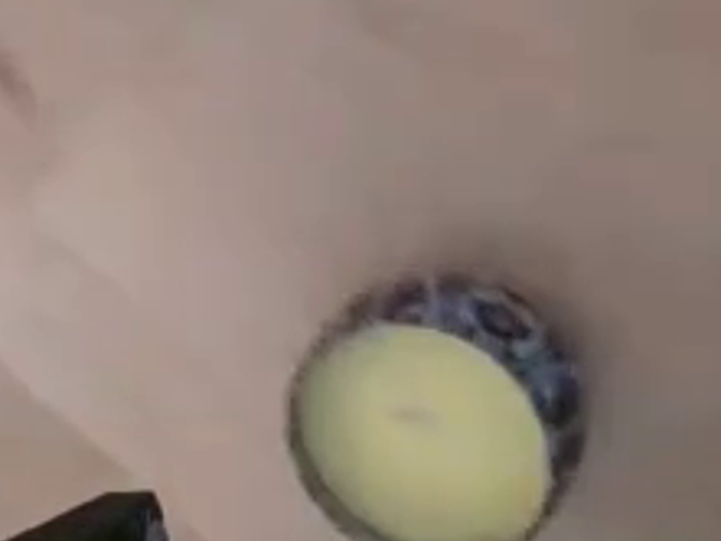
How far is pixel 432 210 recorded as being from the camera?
0.235m

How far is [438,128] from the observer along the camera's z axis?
0.229 m

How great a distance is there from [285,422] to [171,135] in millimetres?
76

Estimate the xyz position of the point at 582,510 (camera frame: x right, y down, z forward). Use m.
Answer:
(0.053, 0.057, 0.245)

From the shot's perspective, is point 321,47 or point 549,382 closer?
point 549,382

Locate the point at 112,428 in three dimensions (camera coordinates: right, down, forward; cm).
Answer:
(-6.7, 4.4, 29.5)

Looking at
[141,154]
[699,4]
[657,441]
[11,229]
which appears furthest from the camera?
[11,229]

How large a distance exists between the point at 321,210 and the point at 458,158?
0.036 metres

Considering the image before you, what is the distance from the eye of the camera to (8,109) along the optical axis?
0.273 m

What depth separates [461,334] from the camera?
0.209m

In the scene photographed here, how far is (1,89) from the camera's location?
27.2 cm

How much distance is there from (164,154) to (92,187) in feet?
0.078

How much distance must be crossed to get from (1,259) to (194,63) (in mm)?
83

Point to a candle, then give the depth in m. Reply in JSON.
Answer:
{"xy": [432, 425], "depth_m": 0.214}

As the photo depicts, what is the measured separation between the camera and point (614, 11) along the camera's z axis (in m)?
0.206

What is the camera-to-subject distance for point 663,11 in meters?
0.203

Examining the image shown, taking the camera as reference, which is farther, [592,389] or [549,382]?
[592,389]

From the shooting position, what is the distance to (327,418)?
0.729 ft
